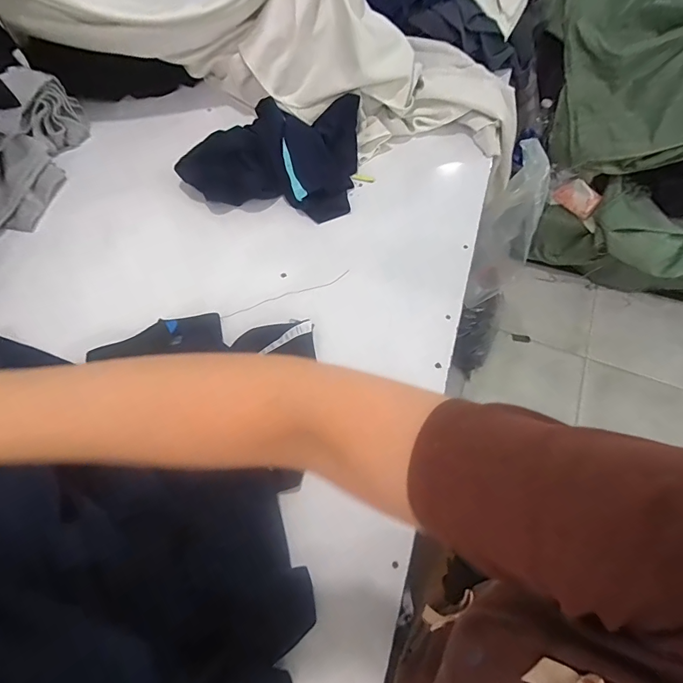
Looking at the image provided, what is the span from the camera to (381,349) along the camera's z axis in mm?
671

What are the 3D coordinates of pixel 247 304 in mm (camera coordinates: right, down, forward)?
(-167, -66, 727)

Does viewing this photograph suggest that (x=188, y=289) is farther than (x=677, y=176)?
No

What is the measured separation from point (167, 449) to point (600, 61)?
1522 millimetres

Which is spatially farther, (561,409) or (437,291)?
(561,409)

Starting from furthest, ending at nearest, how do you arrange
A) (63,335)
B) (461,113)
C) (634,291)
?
(634,291) → (461,113) → (63,335)

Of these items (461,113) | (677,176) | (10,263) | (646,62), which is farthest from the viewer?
(677,176)

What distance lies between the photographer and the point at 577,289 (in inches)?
59.14

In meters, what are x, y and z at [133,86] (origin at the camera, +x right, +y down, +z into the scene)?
(-0.488, -0.600, 0.977)

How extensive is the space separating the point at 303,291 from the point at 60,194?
0.56 metres

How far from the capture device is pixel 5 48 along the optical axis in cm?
79.8

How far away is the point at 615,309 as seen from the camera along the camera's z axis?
1.48 m

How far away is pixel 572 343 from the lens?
4.799ft

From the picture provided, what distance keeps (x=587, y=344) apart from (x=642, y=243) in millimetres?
382

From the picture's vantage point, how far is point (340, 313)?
697mm

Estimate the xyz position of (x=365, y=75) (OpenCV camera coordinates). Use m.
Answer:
(0.048, -0.522, 0.799)

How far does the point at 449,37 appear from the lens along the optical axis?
908mm

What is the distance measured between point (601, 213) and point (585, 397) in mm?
634

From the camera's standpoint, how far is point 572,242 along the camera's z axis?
147.2cm

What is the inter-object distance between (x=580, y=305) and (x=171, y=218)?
1405 millimetres

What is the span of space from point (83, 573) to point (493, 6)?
4.255 ft

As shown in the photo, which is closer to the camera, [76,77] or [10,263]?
[10,263]

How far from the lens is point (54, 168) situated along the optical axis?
860mm
